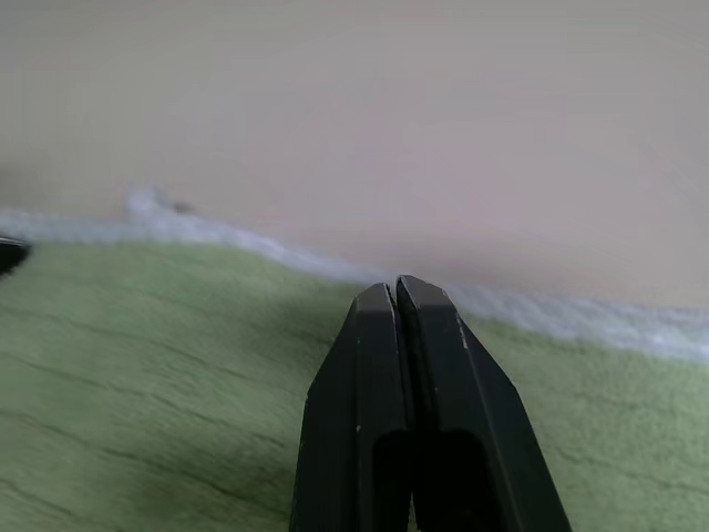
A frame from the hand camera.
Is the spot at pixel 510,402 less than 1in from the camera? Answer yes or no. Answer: No
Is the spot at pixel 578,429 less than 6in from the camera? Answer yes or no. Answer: Yes
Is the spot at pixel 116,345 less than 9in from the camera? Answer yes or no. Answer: Yes
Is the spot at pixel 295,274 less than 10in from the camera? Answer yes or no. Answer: Yes
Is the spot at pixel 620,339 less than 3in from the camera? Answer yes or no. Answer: No
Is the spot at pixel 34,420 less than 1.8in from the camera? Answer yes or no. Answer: No
